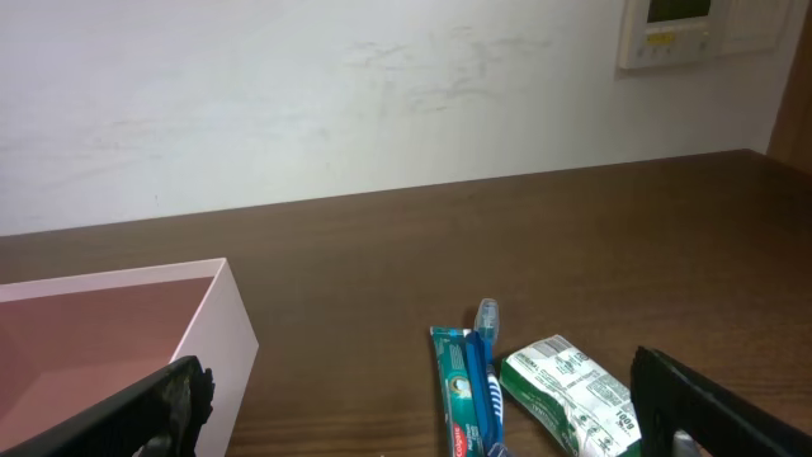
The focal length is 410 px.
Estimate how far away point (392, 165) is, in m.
0.612
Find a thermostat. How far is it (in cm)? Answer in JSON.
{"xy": [673, 32], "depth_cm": 53.5}
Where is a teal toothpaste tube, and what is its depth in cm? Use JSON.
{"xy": [447, 337], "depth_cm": 32.9}
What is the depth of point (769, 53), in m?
0.566
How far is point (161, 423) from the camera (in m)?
0.078
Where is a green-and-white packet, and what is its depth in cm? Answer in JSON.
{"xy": [576, 399], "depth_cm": 24.5}
